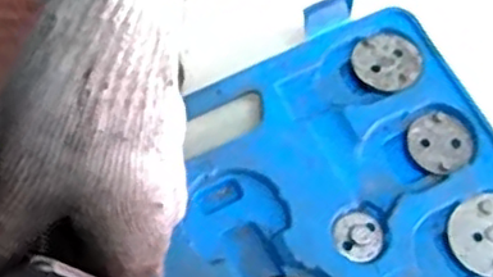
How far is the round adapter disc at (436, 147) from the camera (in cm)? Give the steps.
Edges: (405, 143), (474, 143)
Actual size ≈ 4.4 cm
Size in pixels = 474 - 405 = 69 px
Focal length ≈ 770 px
Depth = focal length · actual size / size in pixels = 770 · 4.4 / 69 = 49.1 cm
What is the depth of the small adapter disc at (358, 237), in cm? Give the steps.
Edges: (358, 210), (358, 263)
Actual size ≈ 3.2 cm
Size in pixels = 263 - 210 = 53 px
Depth = focal length · actual size / size in pixels = 770 · 3.2 / 53 = 46.5 cm
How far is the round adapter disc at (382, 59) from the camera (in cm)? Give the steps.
Edges: (349, 62), (422, 62)
Actual size ≈ 4.7 cm
Size in pixels = 422 - 349 = 73 px
Depth = focal length · actual size / size in pixels = 770 · 4.7 / 73 = 49.6 cm
